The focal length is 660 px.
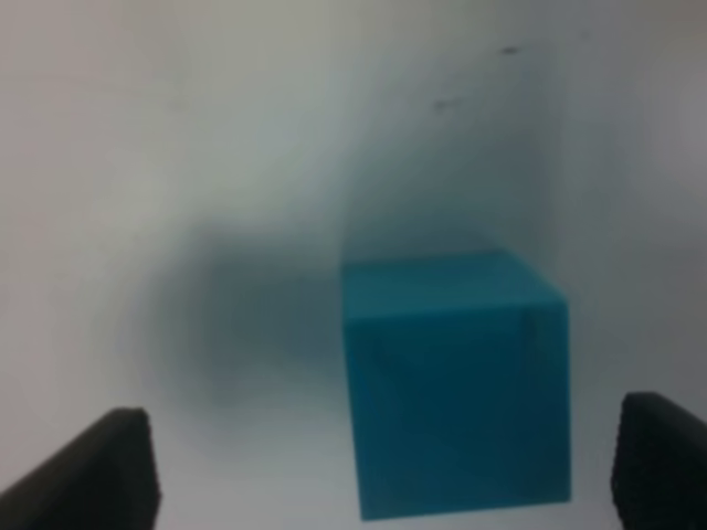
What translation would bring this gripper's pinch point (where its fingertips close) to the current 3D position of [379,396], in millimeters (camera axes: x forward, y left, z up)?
(-10, 0, 10)

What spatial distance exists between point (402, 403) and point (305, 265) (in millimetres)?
42

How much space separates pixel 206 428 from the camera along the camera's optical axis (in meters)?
0.15

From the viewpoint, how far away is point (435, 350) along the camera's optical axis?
109 millimetres

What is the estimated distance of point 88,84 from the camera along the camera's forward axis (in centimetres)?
13.4

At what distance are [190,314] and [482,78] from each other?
0.254 ft

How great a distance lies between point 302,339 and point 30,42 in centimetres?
8.0

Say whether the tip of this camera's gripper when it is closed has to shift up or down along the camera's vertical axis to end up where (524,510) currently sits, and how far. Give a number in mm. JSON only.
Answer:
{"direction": "down", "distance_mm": 23}

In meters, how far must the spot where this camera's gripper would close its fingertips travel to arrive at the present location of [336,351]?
0.03

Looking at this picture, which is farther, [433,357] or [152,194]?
[152,194]

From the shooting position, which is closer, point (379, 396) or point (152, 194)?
point (379, 396)

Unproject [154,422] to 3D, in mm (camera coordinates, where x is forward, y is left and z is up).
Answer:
(108, 32, -25)

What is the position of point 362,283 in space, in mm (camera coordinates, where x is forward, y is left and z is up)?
(130, -2, -3)

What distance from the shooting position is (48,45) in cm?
13.3

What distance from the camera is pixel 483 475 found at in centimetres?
11.3

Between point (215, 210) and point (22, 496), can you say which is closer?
point (22, 496)

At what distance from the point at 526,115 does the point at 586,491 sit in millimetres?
72

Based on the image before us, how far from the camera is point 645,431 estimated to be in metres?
0.10

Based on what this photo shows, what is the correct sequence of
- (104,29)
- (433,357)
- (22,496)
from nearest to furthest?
(22,496) < (433,357) < (104,29)

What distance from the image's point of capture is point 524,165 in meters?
0.14

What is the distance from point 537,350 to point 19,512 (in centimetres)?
7.8

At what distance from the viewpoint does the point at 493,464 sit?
112 mm

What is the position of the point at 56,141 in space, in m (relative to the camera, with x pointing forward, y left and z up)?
(0.136, 0.059, 0.026)

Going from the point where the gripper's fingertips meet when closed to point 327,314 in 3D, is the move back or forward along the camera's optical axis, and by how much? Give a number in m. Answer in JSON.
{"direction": "forward", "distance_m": 0.023}

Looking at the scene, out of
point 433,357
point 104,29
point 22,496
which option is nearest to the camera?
point 22,496

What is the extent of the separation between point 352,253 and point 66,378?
0.220 ft

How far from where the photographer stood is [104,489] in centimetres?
9.1
